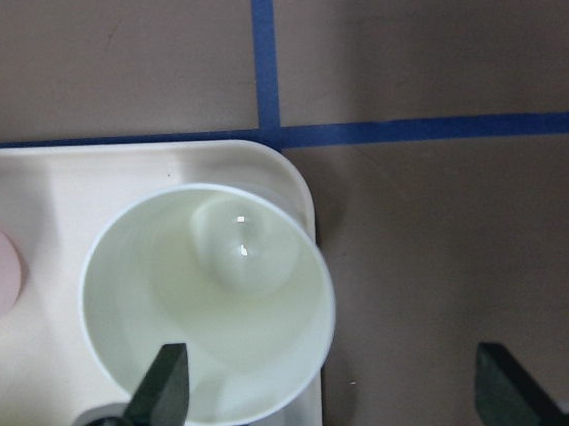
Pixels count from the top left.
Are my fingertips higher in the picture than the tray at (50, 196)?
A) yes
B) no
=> B
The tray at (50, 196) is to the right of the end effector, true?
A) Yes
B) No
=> B
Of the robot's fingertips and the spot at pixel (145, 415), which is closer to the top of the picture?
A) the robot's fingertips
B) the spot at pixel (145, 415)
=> A
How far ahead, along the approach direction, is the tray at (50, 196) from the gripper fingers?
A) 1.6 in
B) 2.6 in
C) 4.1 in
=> B
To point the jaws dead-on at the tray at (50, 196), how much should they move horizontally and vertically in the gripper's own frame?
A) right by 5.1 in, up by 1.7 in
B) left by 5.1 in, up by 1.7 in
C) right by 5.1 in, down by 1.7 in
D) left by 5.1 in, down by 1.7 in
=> B
